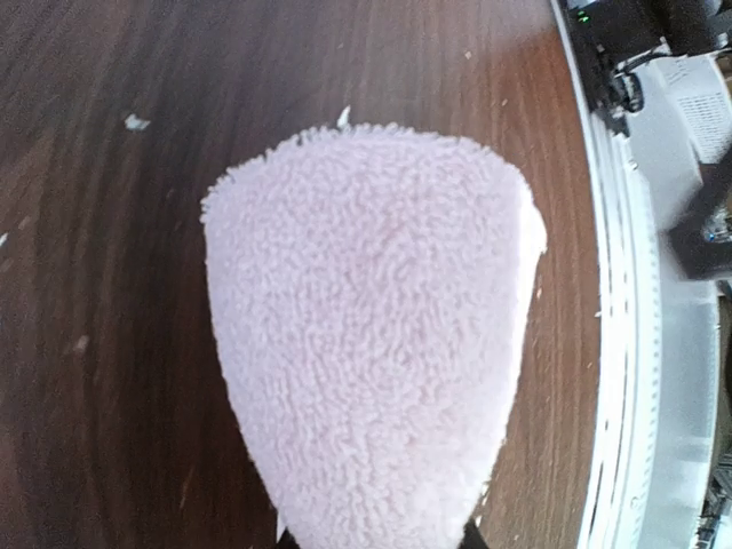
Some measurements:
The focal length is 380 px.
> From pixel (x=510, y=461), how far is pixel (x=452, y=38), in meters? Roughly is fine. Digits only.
0.20
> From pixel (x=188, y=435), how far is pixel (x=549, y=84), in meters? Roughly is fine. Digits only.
0.27
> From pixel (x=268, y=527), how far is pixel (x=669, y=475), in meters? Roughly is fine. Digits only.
0.42
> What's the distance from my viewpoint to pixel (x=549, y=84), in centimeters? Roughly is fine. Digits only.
21
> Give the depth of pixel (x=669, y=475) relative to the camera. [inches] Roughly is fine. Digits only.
12
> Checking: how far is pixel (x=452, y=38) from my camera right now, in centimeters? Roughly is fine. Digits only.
16
